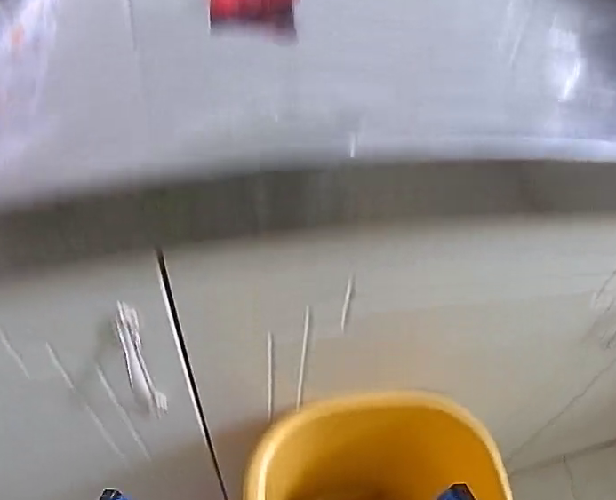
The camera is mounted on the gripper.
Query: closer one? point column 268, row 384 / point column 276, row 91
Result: Point column 276, row 91.
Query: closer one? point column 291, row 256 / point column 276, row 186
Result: Point column 276, row 186.
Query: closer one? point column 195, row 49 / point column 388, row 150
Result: Point column 388, row 150.
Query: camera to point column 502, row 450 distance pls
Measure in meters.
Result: 0.732m.
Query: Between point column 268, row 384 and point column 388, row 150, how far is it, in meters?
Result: 0.244m.
